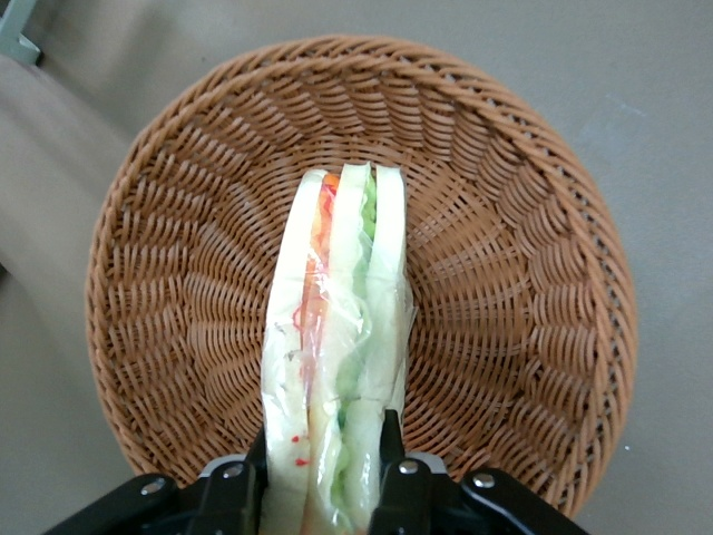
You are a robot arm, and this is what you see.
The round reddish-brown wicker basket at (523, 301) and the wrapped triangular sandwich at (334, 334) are one hundred thirty-five millimetres apart.
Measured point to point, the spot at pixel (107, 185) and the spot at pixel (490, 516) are three hundred twenty-seven millimetres apart.
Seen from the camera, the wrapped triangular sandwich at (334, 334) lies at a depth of one hundred forty-six millimetres.
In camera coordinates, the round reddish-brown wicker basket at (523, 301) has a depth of two hundred thirty-eight millimetres.
